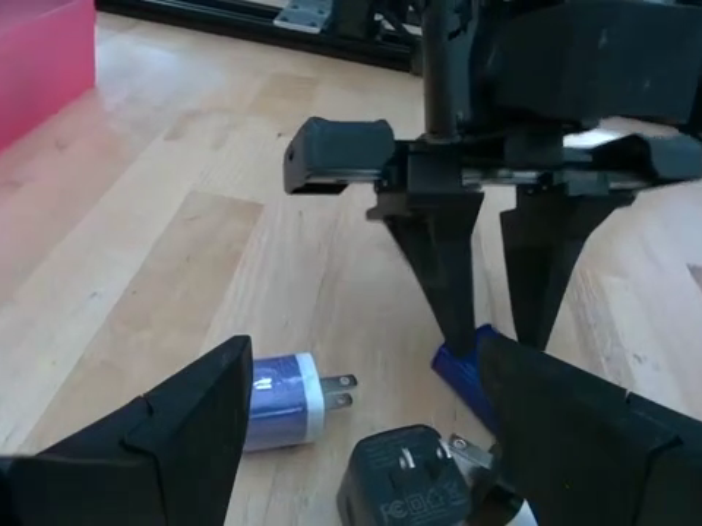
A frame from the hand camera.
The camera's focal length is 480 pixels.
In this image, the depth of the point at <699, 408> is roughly 23.7 centimeters.
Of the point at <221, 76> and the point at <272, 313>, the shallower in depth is the point at <272, 313>.
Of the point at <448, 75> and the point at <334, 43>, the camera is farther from the point at <334, 43>.
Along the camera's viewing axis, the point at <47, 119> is 32.6 centimeters out.
